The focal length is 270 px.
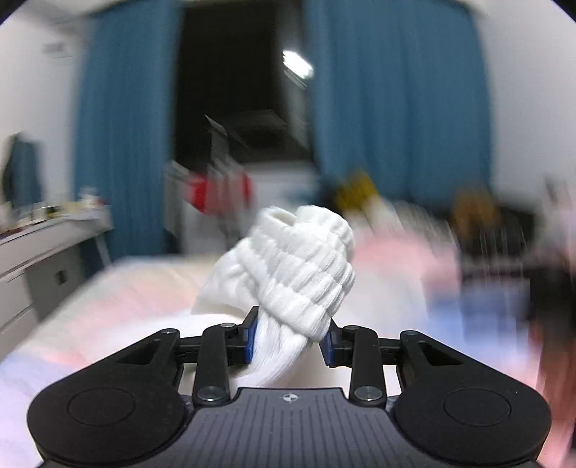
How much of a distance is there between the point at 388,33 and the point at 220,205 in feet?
5.359

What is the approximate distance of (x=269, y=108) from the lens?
1.661 m

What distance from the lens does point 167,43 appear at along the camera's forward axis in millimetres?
1277

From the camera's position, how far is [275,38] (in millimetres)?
1471

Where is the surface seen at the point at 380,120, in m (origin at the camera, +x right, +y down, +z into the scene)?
(0.565, -0.820, 1.501)

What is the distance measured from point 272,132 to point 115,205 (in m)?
1.244

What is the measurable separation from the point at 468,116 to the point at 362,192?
3.823 ft

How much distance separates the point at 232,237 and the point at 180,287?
111.7 centimetres

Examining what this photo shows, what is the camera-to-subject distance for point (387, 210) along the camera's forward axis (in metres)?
1.187

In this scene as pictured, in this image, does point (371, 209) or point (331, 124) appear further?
point (331, 124)

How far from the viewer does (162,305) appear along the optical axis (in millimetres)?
489

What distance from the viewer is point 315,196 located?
1440mm

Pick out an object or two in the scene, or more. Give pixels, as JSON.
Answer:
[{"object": "grey dresser", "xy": [39, 259]}, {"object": "white garment", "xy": [298, 277]}]

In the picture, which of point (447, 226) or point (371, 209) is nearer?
point (371, 209)

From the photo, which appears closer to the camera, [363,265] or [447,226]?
[363,265]

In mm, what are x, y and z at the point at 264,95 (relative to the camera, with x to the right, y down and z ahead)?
(-184, -1061, 1630)

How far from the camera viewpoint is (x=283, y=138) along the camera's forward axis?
1.731 meters

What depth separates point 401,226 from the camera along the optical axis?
115.8cm
